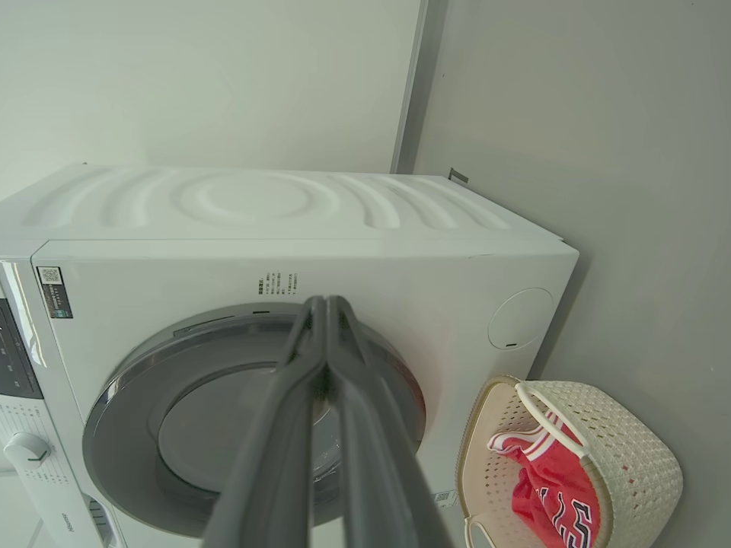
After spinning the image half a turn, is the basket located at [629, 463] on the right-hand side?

no

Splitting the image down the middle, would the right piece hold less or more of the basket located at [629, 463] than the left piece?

more

